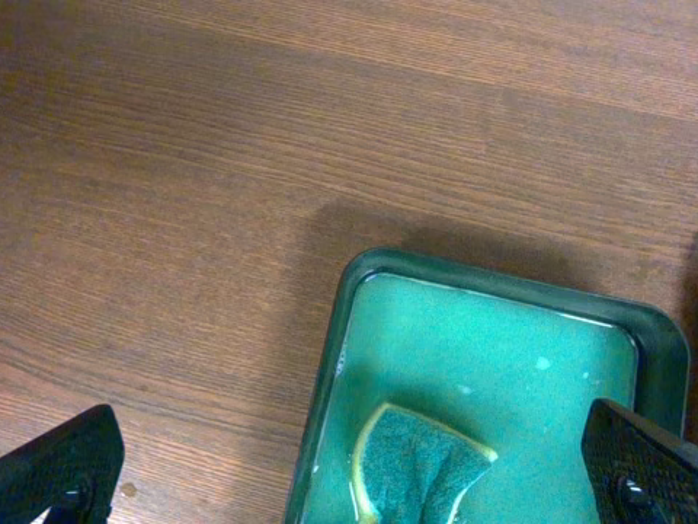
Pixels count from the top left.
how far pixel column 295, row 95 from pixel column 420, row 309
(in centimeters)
about 18.0 centimeters
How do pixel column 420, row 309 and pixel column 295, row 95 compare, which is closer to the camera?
pixel column 420, row 309
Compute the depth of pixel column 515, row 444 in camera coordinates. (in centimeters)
about 27.2 centimeters
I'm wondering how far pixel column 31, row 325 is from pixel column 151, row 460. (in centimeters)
about 12.3 centimeters
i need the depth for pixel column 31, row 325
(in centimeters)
about 31.2 centimeters
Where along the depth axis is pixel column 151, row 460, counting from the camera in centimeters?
about 28.5 centimeters
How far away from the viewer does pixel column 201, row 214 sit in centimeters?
about 32.5 centimeters
